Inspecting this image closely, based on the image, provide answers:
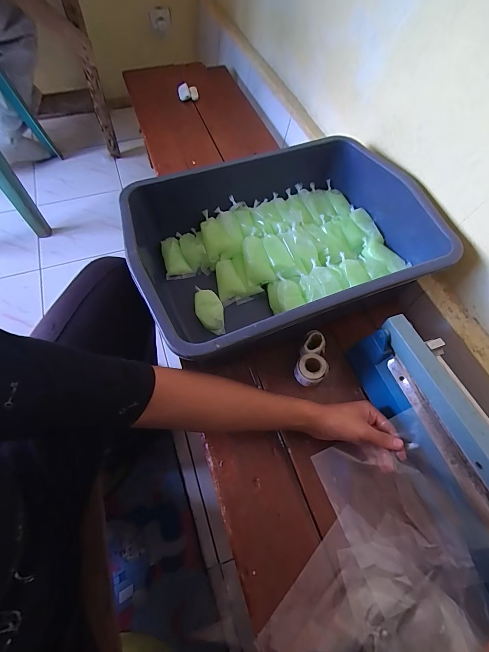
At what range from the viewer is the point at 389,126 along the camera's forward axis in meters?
0.63

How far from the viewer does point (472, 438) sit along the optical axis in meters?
0.39

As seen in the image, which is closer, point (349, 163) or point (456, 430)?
point (456, 430)

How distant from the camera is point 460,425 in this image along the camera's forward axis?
0.40 meters

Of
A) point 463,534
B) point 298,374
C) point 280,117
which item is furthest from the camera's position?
point 280,117

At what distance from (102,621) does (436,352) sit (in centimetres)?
64.3

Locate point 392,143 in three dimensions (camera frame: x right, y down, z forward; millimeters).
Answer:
(288, -355, 628)

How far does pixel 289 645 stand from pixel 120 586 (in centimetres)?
39.8

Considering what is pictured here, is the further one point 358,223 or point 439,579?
point 358,223

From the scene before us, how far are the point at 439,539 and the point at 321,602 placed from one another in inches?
6.60

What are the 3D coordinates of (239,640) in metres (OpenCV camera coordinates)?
(-0.008, 0.583, 0.600)

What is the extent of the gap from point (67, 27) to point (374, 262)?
3.550ft

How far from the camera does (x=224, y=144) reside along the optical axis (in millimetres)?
1108

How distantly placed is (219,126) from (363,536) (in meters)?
1.13

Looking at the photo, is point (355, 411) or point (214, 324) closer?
point (355, 411)

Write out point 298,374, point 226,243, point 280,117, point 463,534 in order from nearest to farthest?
1. point 463,534
2. point 298,374
3. point 226,243
4. point 280,117

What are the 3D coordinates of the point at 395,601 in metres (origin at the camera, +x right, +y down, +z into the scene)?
(0.185, 0.338, 0.397)

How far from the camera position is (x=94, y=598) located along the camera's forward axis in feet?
1.65

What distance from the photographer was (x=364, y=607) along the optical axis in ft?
1.30

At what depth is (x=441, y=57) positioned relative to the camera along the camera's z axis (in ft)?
1.64

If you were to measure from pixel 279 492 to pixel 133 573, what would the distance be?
0.41m

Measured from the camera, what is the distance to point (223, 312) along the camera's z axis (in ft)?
1.93

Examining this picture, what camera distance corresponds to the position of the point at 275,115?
113.8cm
